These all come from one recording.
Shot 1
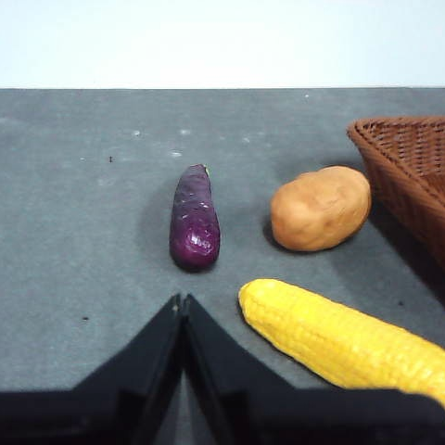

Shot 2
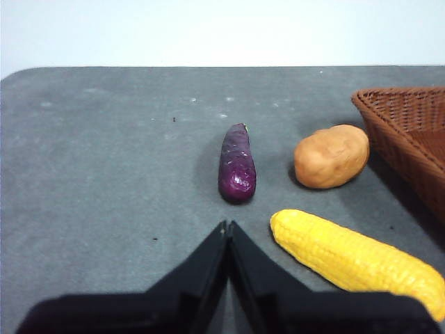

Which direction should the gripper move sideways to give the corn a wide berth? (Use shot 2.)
Left.

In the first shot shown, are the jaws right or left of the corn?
Left.

